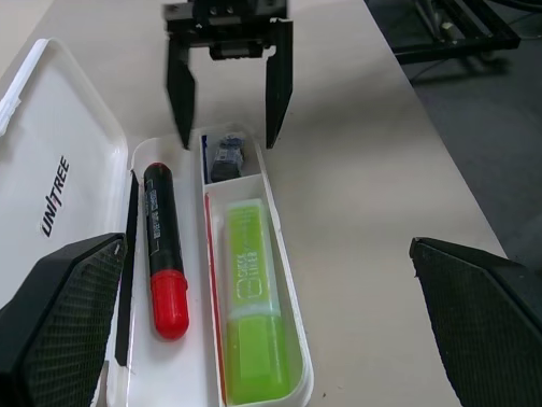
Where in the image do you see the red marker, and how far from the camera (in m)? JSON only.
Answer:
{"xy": [165, 251], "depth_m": 0.219}

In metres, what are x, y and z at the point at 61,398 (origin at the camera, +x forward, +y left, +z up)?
(0.064, 0.033, -0.031)

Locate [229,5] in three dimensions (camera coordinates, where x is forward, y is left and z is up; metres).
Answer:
(0.236, 0.023, 0.107)

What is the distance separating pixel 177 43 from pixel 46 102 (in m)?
0.087

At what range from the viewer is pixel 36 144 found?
0.190 m

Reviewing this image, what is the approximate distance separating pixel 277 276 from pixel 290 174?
78 millimetres

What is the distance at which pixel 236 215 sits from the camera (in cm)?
23.9

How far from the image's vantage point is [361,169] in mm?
270

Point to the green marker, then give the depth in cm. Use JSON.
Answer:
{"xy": [254, 285], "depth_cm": 20.5}

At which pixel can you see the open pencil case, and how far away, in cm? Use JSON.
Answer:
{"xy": [59, 190], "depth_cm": 20.0}

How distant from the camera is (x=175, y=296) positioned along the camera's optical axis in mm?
200

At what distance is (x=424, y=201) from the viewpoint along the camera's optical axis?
0.246 m

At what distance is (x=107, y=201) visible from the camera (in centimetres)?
24.2

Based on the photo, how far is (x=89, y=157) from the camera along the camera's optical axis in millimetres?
241

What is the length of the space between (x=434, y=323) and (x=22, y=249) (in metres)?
0.149

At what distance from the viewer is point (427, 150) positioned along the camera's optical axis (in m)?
0.276

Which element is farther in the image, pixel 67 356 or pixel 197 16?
pixel 197 16

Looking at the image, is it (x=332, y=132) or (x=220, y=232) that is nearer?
(x=220, y=232)

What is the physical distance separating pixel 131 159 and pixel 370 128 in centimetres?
16.2

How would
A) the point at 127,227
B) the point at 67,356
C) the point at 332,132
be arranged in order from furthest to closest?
1. the point at 332,132
2. the point at 127,227
3. the point at 67,356
